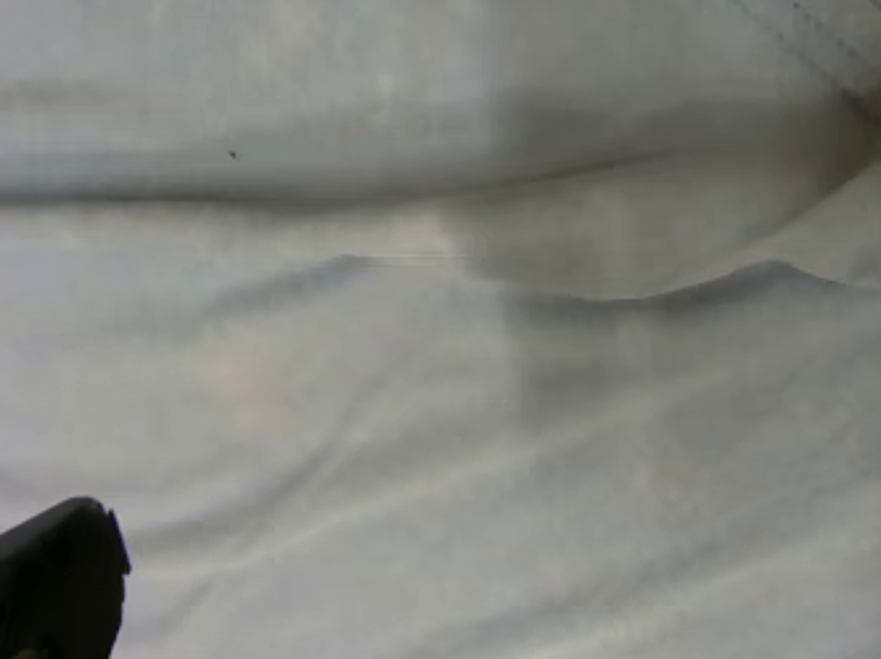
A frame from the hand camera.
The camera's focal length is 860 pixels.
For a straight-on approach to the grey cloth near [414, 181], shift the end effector 1 in to the left and 0 in up.
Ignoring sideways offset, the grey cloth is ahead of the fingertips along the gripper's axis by 4 in.
